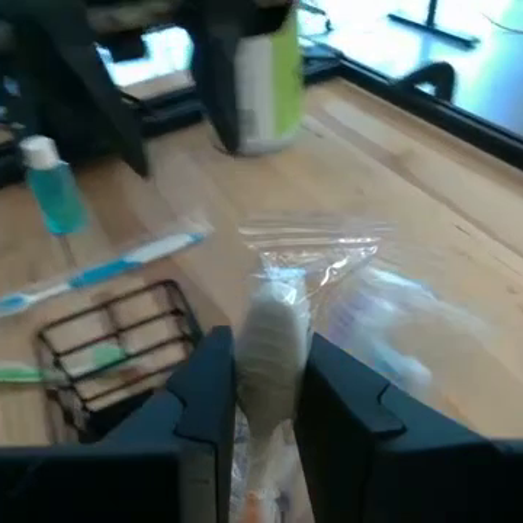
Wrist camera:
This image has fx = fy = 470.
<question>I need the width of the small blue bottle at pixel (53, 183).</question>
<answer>4.0 cm</answer>
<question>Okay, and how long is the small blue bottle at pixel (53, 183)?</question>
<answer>9.4 cm</answer>
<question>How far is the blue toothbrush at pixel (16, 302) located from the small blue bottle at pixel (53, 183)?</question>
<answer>10.9 cm</answer>
